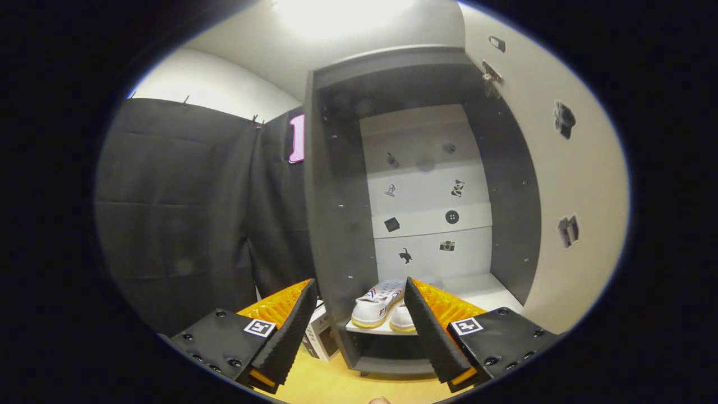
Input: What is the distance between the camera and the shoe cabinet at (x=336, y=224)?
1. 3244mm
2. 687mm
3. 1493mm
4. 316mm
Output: 4.
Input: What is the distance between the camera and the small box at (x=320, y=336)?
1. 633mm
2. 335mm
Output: 2.
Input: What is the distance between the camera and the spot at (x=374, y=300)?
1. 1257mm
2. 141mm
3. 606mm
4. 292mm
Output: 4.
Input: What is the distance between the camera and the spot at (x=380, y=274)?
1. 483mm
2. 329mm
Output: 1.
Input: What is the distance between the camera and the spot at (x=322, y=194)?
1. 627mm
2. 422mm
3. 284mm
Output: 3.
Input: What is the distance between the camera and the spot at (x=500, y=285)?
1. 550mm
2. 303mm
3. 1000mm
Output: 2.
